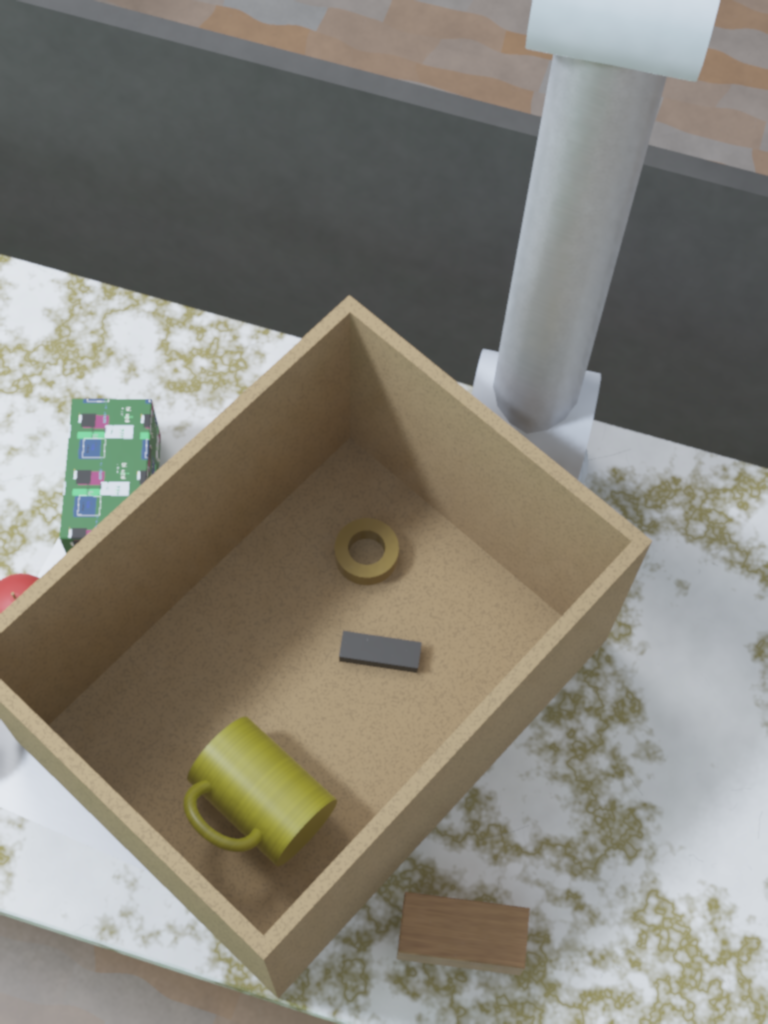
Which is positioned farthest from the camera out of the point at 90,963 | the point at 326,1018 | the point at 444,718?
the point at 90,963

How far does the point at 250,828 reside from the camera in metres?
1.203

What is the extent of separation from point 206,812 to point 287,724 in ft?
0.319

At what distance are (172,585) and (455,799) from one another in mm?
291

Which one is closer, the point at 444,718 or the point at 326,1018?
the point at 326,1018

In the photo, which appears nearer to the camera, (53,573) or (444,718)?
(53,573)

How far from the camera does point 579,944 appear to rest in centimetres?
122.6

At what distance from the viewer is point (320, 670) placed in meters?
1.309

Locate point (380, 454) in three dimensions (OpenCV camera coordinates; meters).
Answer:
(-0.003, -0.051, 1.371)

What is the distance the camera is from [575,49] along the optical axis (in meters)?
0.876

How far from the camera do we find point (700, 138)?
264.1cm

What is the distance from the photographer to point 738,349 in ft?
4.728

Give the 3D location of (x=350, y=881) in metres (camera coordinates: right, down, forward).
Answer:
(-0.023, 0.255, 1.079)

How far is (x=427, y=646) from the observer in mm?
1319

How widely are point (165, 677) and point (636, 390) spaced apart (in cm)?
56.9

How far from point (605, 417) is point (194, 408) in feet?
1.504

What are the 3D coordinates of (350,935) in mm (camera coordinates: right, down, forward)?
(-26, 333, 1226)

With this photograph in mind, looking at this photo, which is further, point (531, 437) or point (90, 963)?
point (90, 963)

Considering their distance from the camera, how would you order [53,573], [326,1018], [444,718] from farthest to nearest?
[444,718]
[326,1018]
[53,573]

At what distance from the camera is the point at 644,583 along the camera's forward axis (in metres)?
1.350

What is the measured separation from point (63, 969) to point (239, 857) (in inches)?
37.35

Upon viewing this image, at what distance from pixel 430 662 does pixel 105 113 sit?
22.60 inches

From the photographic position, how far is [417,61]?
2695 mm
